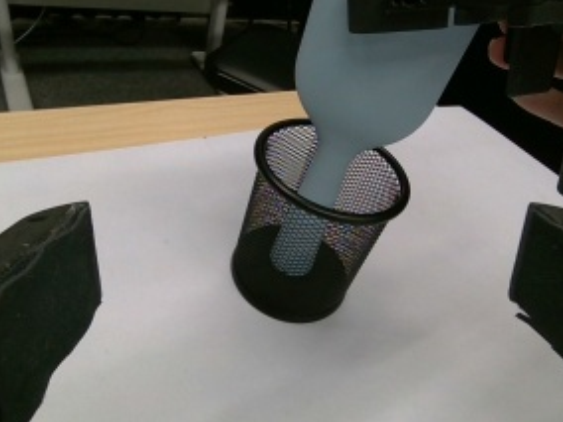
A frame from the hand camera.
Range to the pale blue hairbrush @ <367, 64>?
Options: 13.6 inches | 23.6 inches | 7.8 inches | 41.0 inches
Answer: 7.8 inches
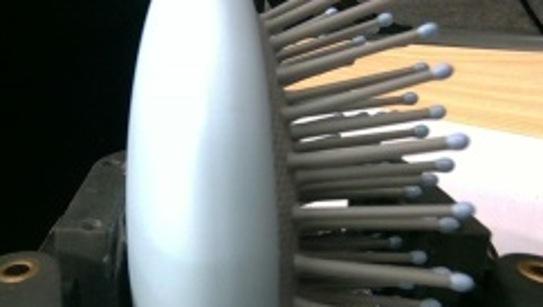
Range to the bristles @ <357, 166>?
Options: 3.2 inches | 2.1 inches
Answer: 3.2 inches
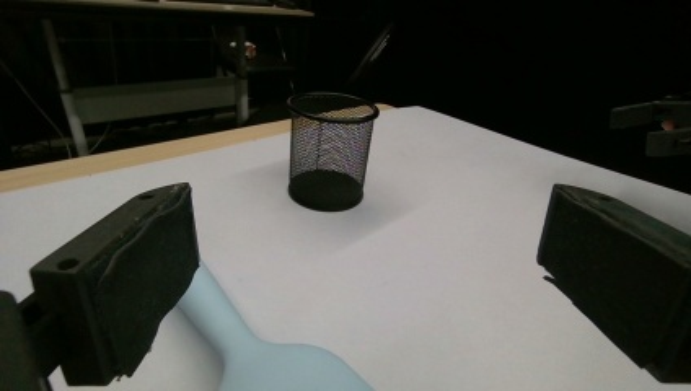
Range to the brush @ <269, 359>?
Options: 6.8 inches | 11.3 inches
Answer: 6.8 inches
